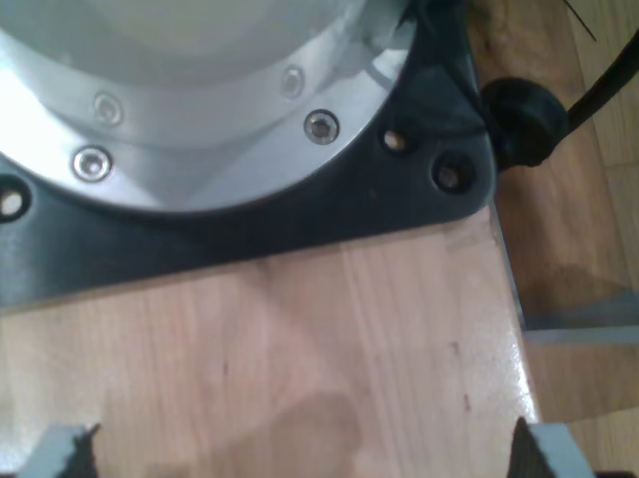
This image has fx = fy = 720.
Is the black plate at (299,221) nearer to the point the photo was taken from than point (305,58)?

No.

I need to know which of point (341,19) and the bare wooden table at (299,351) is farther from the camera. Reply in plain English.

In this photo, of point (341,19) and the bare wooden table at (299,351), the more distant one is the bare wooden table at (299,351).

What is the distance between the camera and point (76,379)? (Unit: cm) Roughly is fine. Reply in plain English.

The depth of point (76,379) is 17 centimeters.

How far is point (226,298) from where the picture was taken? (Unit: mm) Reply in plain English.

The depth of point (226,298) is 177 millimeters.

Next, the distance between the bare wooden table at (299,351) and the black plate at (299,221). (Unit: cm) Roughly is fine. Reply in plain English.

The 3D distance between the bare wooden table at (299,351) and the black plate at (299,221) comes to 3 centimeters.

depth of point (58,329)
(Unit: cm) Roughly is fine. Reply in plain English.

Point (58,329) appears at a camera distance of 17 centimeters.

